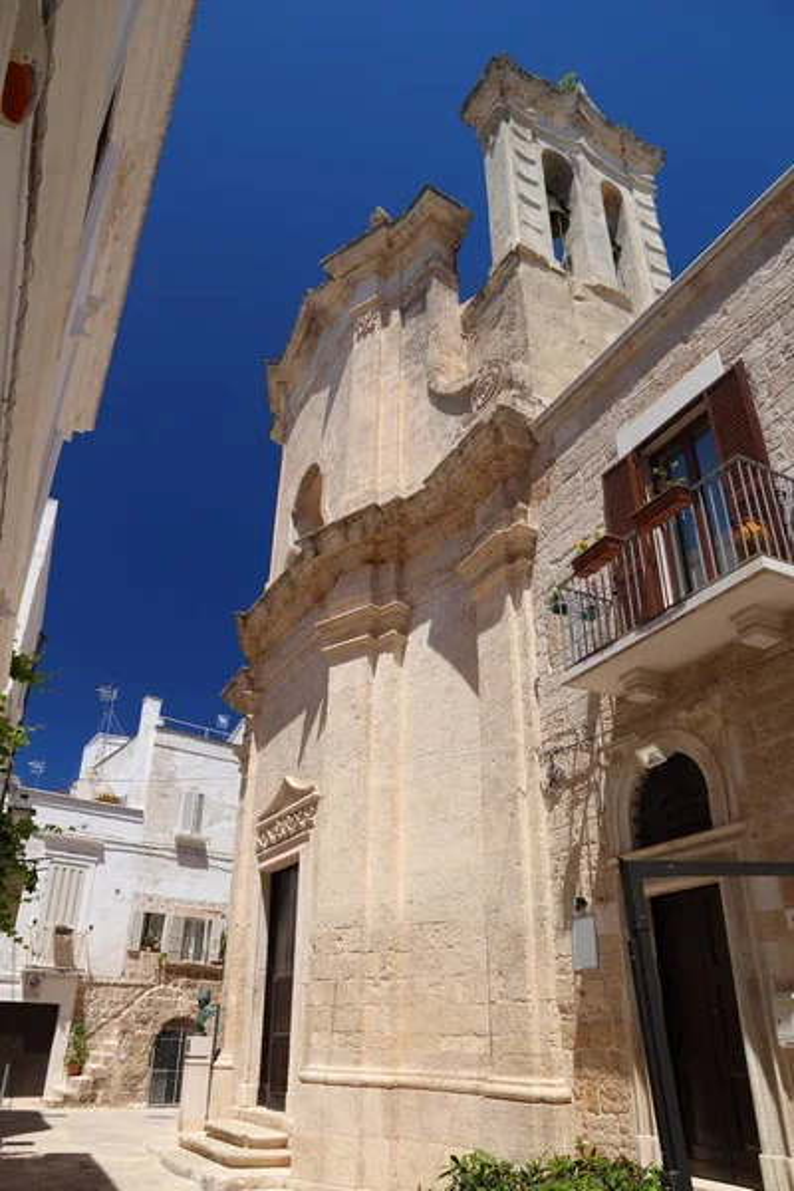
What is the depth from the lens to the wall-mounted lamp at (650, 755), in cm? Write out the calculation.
Edges: (641, 767), (669, 755)
Actual size across the view ~ 22.7 cm
Size in the image = sqrt((669 - 641)**2 + (767 - 755)**2) = 30 px
Focal length ~ 870 px
Depth = focal length * actual size / size in the image = 870 * 22.7 / 30 = 658.3 cm
